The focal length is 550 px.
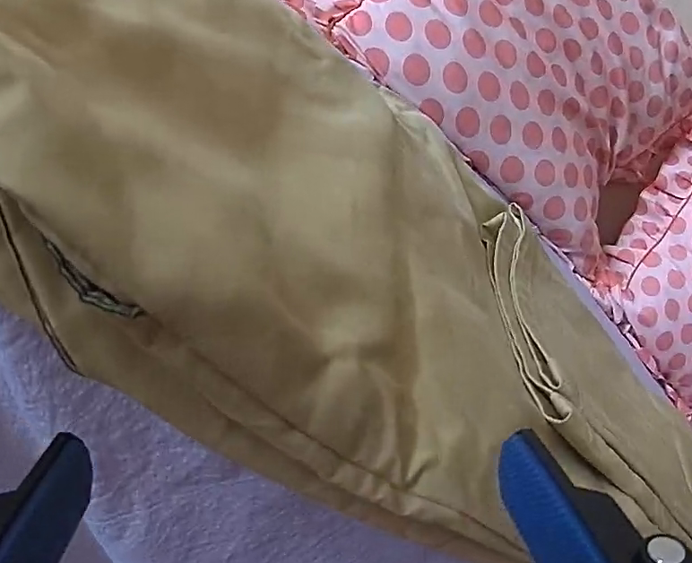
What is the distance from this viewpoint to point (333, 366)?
0.112 meters

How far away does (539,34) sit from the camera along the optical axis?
52.1 cm

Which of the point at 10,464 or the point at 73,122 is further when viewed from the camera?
the point at 10,464

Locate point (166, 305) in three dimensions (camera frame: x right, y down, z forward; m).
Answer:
(-0.031, 0.004, 0.090)

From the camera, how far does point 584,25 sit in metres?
0.537

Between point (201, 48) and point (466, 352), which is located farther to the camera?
point (466, 352)

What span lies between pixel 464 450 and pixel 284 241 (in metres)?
0.068

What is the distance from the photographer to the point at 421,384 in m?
0.133

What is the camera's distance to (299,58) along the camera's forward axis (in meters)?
0.181

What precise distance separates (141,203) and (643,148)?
0.723 meters

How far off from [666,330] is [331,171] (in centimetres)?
63.5

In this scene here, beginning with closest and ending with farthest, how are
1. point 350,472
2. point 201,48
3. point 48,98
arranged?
point 48,98 < point 350,472 < point 201,48

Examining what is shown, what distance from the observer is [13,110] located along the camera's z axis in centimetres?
7.9

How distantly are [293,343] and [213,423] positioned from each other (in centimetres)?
2.3

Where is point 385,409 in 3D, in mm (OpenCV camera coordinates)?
(9, 28, 118)

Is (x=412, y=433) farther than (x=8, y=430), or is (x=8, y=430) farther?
(x=8, y=430)

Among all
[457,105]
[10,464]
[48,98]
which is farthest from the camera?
[457,105]

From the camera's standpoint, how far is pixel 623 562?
7.3 centimetres

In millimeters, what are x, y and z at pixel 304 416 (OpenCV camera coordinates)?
(-8, 26, 105)

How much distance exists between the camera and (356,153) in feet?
0.559

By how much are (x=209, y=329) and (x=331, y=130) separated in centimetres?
9.3

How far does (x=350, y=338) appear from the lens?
11.9cm

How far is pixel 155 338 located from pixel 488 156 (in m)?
0.482
